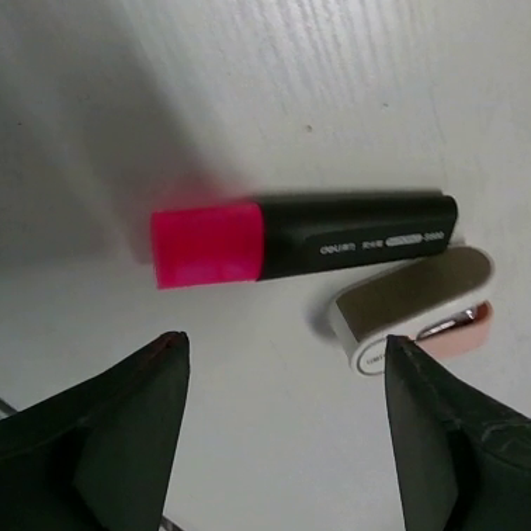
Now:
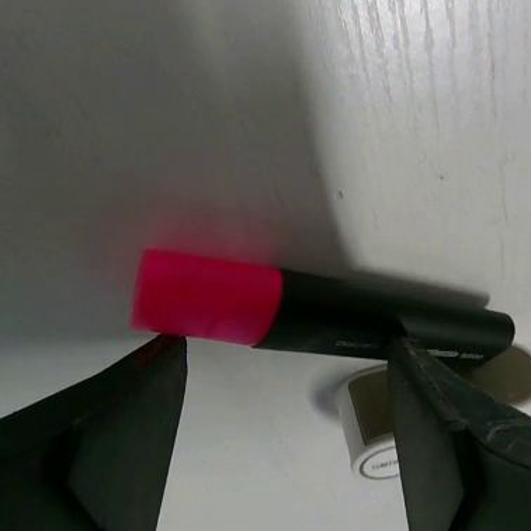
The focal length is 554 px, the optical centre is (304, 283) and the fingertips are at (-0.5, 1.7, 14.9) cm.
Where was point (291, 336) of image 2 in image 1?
[282, 262]
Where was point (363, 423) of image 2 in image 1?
[353, 326]
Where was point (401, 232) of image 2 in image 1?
[359, 153]
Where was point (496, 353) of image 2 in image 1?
[450, 230]
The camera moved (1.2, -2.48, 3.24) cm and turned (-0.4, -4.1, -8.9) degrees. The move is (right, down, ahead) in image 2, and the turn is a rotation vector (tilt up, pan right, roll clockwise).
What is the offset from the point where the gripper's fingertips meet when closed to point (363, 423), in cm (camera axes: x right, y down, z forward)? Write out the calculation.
In image 1: (353, 326)
Lens distortion: small
Corrected for the turn = (353, 326) rotated by (0.4, 4.1, 8.9) degrees = (386, 333)
Parallax in y = 333 - 423 = -90 px
Pixels from centre = 333 - 283 = 50 px
Depth = (focal length * move down - pixels from centre * move ahead) / parallax = (554 * (-2.48) - 50 * 3.24) / (-90) = (-1373.92 - 162) / (-90) = -1535.92 / (-90) = 17.1 cm
Right of the camera = (x - centre x) * depth / focal length = (363 - 304) * 17.1 / 554 = 1.8 cm
Down from the camera = (y - centre y) * depth / focal length = (423 - 283) * 17.1 / 554 = 4.3 cm
From the fingertips = (right, down, depth) - fingertips = (1.8, 4.3, 17.1) - (-0.5, 1.7, 14.9) = (2.3, 2.6, 2.2) cm
Between the fingers? no
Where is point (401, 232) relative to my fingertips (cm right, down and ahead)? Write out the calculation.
In image 1: (359, 153)
Lens distortion: small
Corrected for the turn = (359, 153) rotated by (0.4, 4.1, 8.9) degrees = (419, 161)
Parallax in y = 161 - 232 = -71 px
Pixels from centre = 161 - 283 = -122 px
Depth = (focal length * move down - pixels from centre * move ahead) / parallax = (554 * (-2.48) - (-122) * 3.24) / (-71) = (-1373.92 - (-395.28)) / (-71) = -978.64 / (-71) = 13.8 cm
Right of the camera = (x - centre x) * depth / focal length = (401 - 304) * 13.8 / 554 = 2.4 cm
Down from the camera = (y - centre y) * depth / focal length = (232 - 283) * 13.8 / 554 = -1.3 cm
From the fingertips = (right, down, depth) - fingertips = (2.4, -1.3, 13.8) - (-0.5, 1.7, 14.9) = (2.9, -3.0, -1.1) cm
Between the fingers? no
